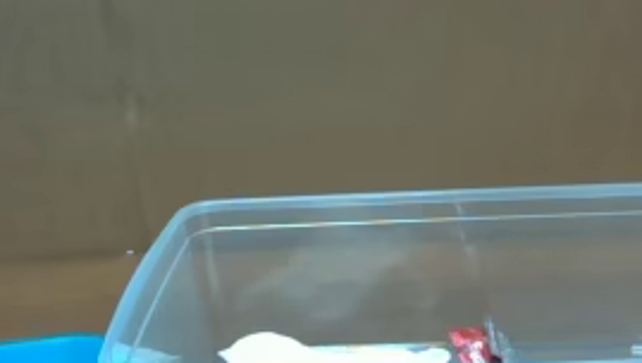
> From where the camera stands, is the spot at pixel 359,218 or the spot at pixel 158,118 closer? Answer in a sentence.
The spot at pixel 359,218 is nearer.
> How much extra depth does the spot at pixel 77,254 have over the spot at pixel 554,290, in cm? Tell me briefly.
Approximately 18.8cm.
> Which has the larger distance to the camera, the spot at pixel 79,130 or the spot at pixel 478,218? Answer in a sentence.
My answer is the spot at pixel 79,130.
> Work out how far the spot at pixel 349,165 is from the camera's viewpoint. In cm, please. Tell me briefly.
Somewhere near 60.9cm.
